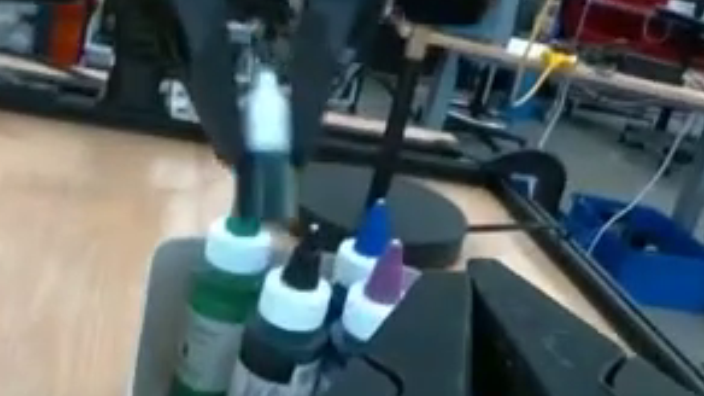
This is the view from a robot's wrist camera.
depth from camera for pixel 153,141
I need it in cm. Leave out the unit.
Answer: 69.8
In three-dimensional space, how far apart are pixel 100,360 and pixel 174,158? I need it in cm. Leave out the unit.
Answer: 29.4
Identify the one closer to the camera: pixel 100,360 or pixel 664,312.
Answer: pixel 100,360
Tell which is farther away: pixel 695,300 or pixel 365,387.
Answer: pixel 695,300
